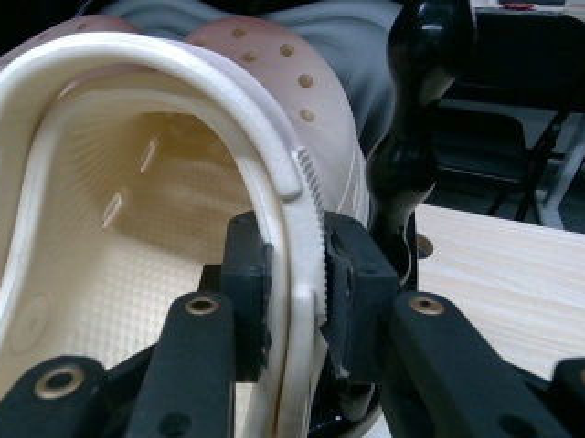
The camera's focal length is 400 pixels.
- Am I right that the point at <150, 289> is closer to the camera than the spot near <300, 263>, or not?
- No
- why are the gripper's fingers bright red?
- they aren't red, the gripper's fingers are black.
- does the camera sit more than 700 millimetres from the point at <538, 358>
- No
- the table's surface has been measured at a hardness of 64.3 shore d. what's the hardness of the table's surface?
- it's 64.3 shore d.
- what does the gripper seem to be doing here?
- picking up or placing a shoe
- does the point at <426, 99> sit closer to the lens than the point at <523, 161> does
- Yes
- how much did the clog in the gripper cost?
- the photo doesn't show a price, so i can't tell.
